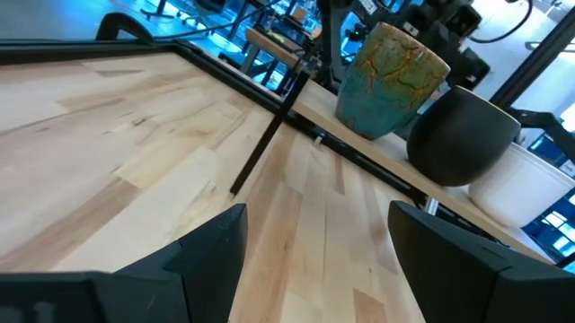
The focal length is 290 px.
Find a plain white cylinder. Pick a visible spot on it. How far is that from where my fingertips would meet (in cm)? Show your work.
Where the fingertips would meet: pixel (317, 215), depth ≈ 11.0 cm
Plain white cylinder: pixel (524, 184), depth ≈ 36.5 cm
Ahead = object depth − fingertip depth = 36.5 − 11.0 = 25.5 cm
Right of the fingertips ≈ 28.6 cm
Down from the fingertips ≈ 0.6 cm
Total distance = √(ahead² + right² + down²) = √(25.5² + 28.6² + 0.6²) = 38.3 cm
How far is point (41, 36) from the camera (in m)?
2.071
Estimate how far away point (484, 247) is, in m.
0.068
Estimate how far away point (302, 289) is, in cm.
31.3
